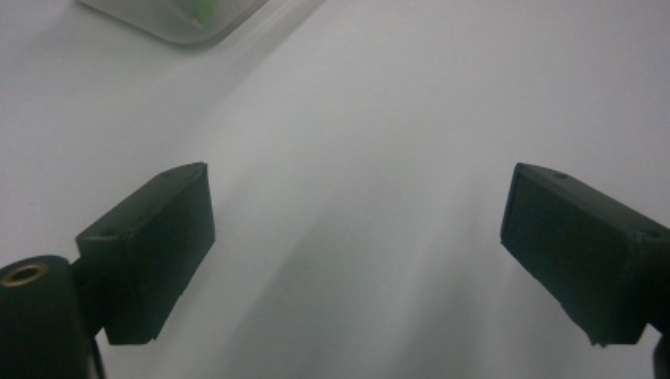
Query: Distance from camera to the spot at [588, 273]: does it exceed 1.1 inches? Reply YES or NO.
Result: YES
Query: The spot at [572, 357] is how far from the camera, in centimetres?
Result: It's 10.1 centimetres away.
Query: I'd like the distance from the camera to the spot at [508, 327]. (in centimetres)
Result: It's 10.6 centimetres away.
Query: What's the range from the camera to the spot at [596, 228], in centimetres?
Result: The camera is 6.6 centimetres from the spot at [596, 228].
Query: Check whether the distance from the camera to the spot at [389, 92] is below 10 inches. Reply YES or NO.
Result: YES
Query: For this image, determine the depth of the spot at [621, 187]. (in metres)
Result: It's 0.129 metres away.
